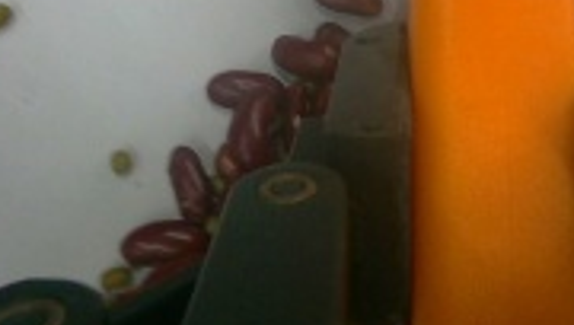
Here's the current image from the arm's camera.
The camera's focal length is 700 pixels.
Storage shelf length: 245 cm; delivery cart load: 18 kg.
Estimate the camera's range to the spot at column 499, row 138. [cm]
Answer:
7.6cm
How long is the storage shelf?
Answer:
The storage shelf is 245 cm long.
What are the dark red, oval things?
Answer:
Kidney beans.
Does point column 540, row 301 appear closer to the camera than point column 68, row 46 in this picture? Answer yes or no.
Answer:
yes
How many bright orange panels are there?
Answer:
There is one bright orange panel.
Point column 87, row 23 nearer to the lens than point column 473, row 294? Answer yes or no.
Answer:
no
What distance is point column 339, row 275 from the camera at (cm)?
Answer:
6.2cm
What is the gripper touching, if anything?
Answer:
It seems to be touching some of the dark red beans.
